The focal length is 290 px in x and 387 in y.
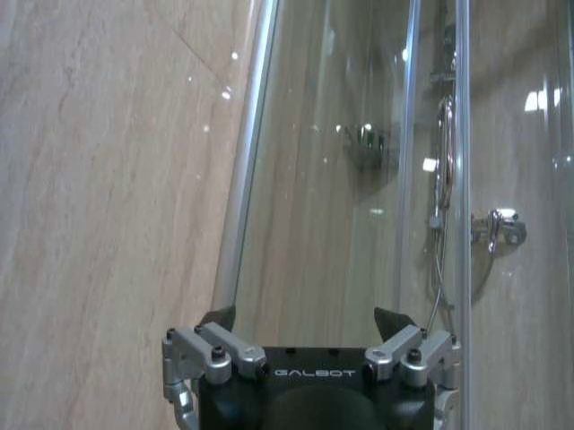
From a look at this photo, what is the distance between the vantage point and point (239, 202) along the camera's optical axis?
2.293 feet

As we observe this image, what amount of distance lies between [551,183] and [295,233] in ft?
3.599

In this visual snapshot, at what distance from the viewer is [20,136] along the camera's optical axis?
14.84 inches

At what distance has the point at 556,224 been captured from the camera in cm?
108.0

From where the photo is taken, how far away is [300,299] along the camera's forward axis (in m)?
0.615

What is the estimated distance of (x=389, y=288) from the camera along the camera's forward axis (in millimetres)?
1174

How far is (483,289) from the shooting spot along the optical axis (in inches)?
44.18

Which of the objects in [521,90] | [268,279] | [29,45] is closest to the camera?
[29,45]

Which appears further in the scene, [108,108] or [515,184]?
[515,184]

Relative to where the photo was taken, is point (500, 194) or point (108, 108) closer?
point (108, 108)

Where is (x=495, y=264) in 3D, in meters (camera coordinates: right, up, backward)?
(0.794, -0.135, -1.127)

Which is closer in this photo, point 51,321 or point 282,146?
point 51,321

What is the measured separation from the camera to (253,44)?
29.98 inches

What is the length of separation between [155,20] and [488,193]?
1279 mm

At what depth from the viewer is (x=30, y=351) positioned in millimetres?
384

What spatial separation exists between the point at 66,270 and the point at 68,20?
275mm

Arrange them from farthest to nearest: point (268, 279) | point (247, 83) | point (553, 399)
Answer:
point (553, 399), point (247, 83), point (268, 279)

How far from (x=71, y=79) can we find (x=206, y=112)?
250 mm

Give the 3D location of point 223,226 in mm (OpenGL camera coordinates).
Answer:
(-159, -13, -674)

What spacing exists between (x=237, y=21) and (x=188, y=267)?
1.507ft

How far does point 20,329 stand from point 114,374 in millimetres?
140

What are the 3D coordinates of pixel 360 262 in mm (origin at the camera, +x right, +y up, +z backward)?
(270, -127, -1139)

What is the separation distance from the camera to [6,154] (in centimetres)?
36.6
